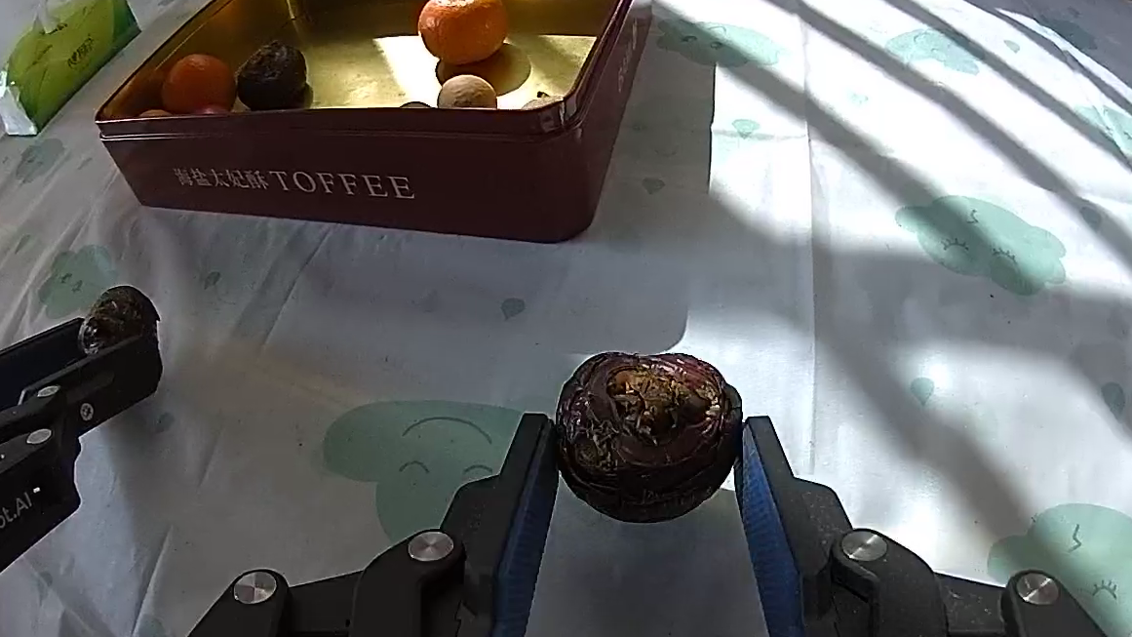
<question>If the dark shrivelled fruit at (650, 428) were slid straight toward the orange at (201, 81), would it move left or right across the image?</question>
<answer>left</answer>
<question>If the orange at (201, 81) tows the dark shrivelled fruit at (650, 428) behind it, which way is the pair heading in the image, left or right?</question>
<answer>left</answer>
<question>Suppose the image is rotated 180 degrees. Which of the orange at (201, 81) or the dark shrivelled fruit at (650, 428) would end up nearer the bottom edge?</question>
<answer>the orange</answer>
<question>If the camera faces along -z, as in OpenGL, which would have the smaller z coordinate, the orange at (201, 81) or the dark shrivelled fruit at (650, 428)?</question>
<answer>the orange</answer>
